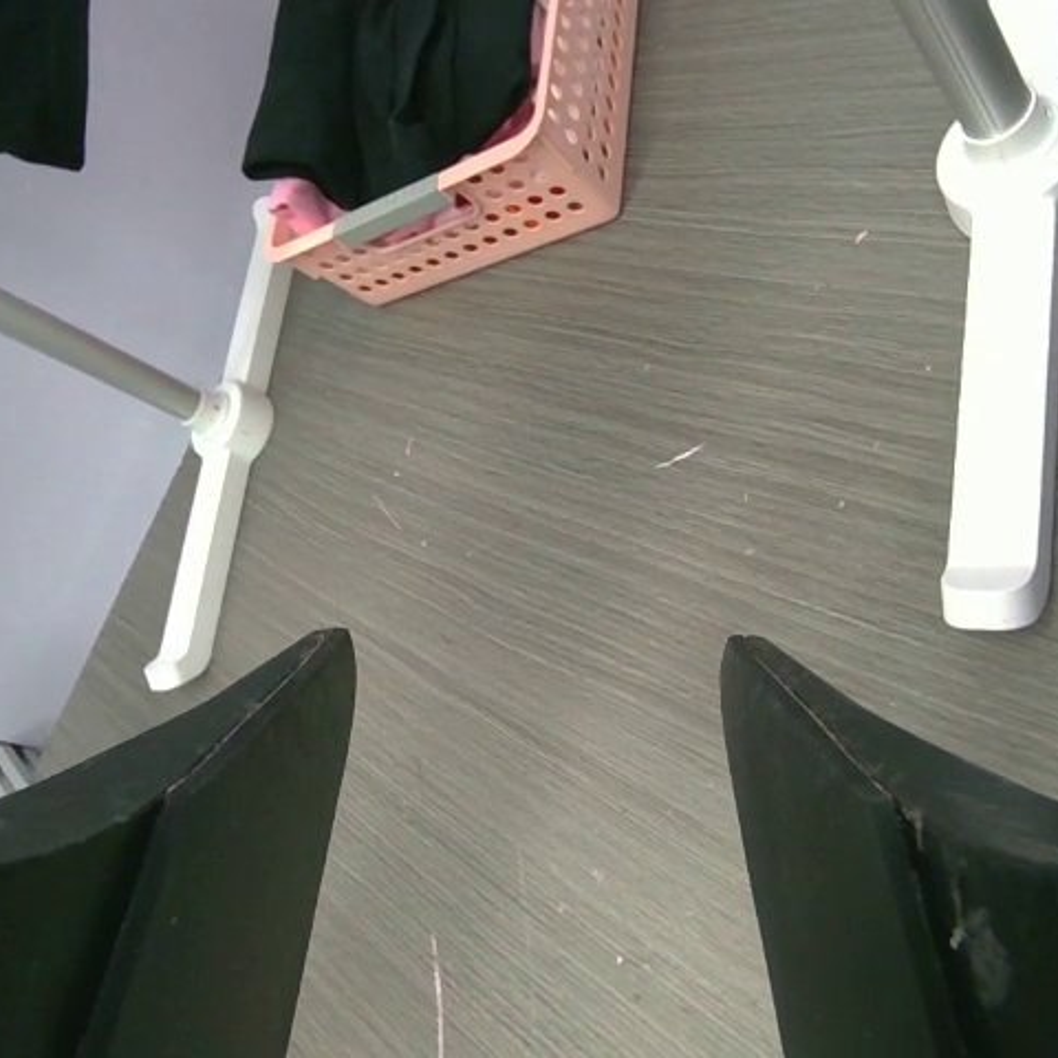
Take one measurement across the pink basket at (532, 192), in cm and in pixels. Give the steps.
True size ≈ 21.1 cm
Edge pixels: (353, 294), (631, 69)
Size in the image = √((631 − 353)² + (294 − 69)²) = 358 px
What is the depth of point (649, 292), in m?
0.48
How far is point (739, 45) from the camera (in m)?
0.50
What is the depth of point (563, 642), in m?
0.45
